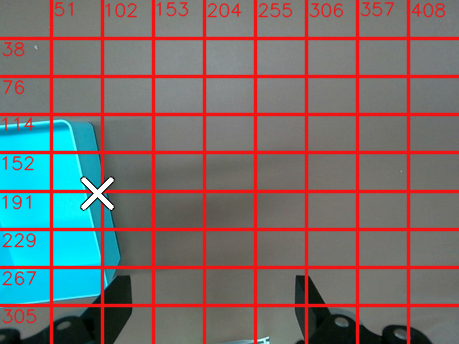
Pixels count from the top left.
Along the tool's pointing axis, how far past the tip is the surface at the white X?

34.9 cm

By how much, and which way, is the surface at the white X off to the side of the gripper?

Left by 23.9 cm

